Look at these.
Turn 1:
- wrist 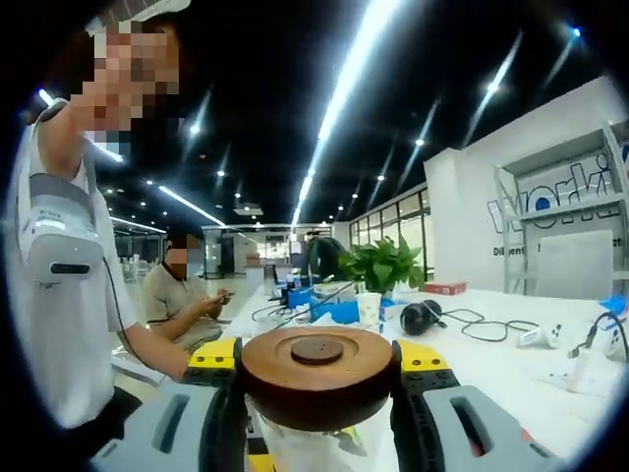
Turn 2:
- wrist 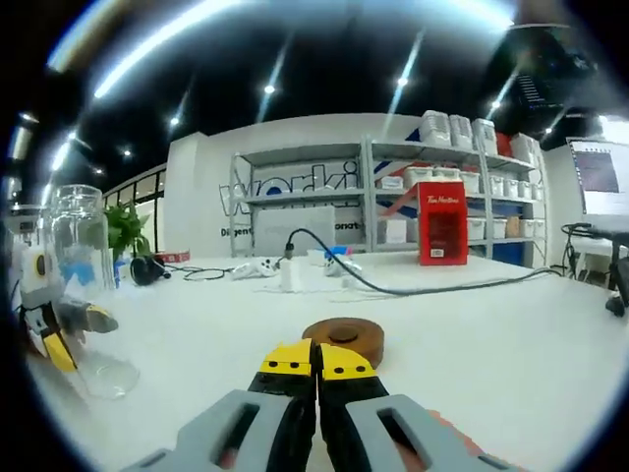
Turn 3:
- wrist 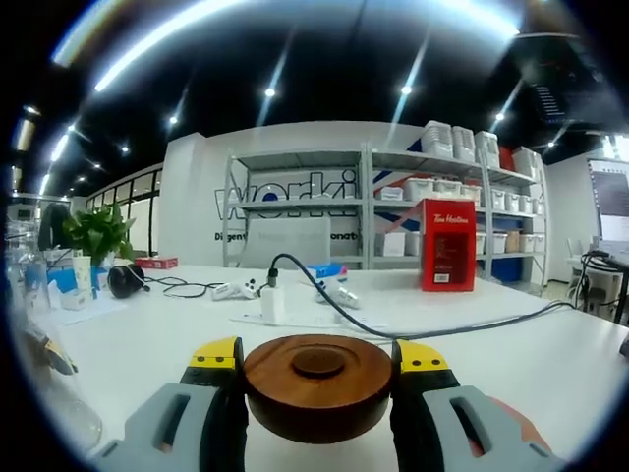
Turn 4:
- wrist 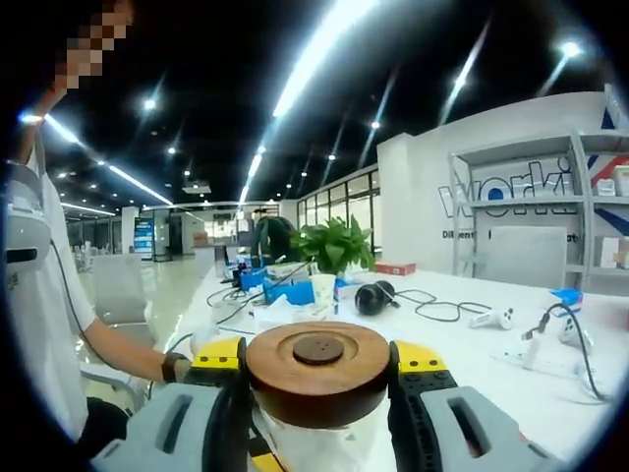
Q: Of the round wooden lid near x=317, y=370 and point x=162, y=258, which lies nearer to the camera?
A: the round wooden lid near x=317, y=370
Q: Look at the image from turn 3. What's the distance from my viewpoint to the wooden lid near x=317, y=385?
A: approx. 0.2 feet
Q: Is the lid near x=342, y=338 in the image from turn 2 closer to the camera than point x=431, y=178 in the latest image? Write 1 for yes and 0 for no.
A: 1
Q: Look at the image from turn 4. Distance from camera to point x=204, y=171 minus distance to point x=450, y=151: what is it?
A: approx. 5.7 feet
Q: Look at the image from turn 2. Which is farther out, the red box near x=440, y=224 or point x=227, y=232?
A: point x=227, y=232
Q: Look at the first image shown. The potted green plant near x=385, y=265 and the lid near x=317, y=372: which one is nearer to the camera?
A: the lid
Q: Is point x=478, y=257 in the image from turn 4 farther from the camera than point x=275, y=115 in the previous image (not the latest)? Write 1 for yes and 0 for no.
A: 0
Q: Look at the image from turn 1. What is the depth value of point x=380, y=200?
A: approx. 17.4 feet
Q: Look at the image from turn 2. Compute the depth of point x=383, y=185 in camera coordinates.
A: approx. 6.3 feet
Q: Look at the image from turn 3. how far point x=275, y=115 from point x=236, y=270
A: approx. 8.2 feet
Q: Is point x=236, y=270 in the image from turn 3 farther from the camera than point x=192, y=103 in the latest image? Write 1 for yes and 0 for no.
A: 0
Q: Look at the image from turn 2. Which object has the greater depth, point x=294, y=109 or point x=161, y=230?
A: point x=161, y=230
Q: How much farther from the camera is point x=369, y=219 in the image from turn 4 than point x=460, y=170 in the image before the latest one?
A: 7.8 feet
